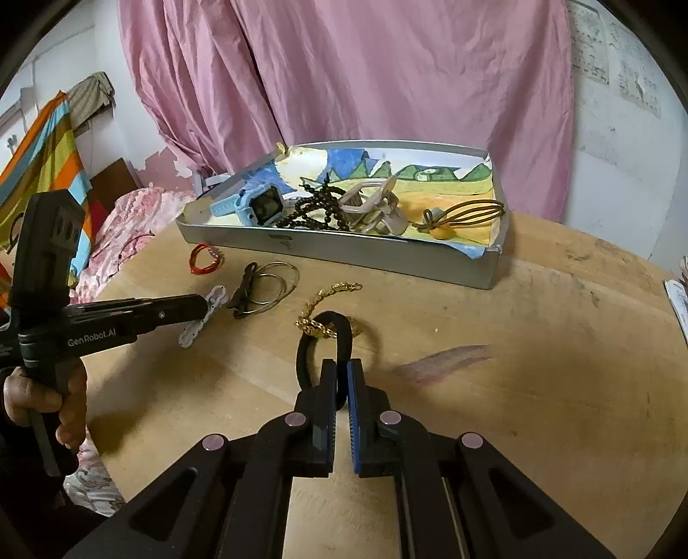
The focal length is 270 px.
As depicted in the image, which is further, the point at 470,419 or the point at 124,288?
the point at 124,288

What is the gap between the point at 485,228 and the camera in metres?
0.20

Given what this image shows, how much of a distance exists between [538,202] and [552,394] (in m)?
0.74

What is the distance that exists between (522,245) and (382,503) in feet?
0.74

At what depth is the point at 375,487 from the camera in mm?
101

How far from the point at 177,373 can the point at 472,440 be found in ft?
0.63

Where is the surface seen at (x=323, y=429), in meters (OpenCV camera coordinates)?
(-0.005, 0.039, 0.073)

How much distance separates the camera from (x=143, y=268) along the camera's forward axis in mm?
289

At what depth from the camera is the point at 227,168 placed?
28.97 inches

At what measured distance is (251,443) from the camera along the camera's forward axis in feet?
0.23

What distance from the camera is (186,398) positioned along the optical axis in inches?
5.89

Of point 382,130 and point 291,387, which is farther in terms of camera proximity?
point 382,130

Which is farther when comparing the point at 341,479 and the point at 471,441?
the point at 341,479

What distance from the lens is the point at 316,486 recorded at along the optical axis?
0.11 metres

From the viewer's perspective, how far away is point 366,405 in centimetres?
8.3

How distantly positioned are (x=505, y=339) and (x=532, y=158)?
2.276 feet

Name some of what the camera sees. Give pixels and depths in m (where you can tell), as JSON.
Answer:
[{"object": "black hair tie", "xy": [320, 340]}, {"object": "gold chain", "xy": [318, 301]}, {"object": "tray", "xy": [344, 254], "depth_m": 0.198}]

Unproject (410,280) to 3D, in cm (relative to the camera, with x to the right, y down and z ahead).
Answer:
(5.1, -1.4, 18.7)
